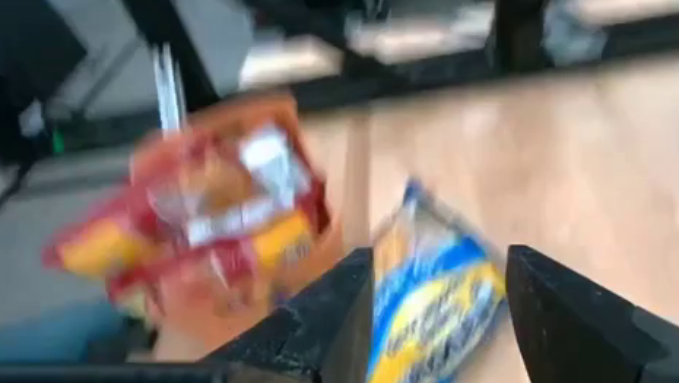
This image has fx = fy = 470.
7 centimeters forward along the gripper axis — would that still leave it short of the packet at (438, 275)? Yes.
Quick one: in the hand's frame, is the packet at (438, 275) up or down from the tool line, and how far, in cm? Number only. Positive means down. 10.3
